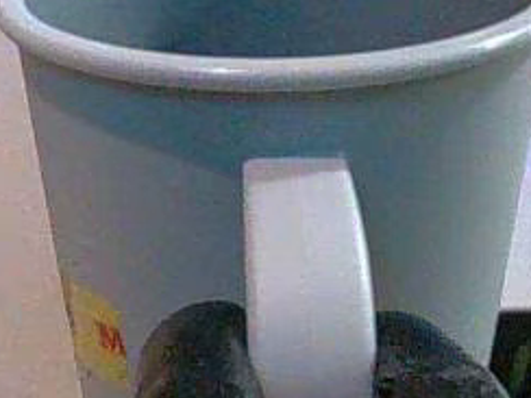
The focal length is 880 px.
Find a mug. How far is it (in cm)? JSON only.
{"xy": [281, 103], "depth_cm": 9.6}
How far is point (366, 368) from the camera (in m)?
0.08
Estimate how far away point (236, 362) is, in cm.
8.1
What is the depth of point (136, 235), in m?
0.12
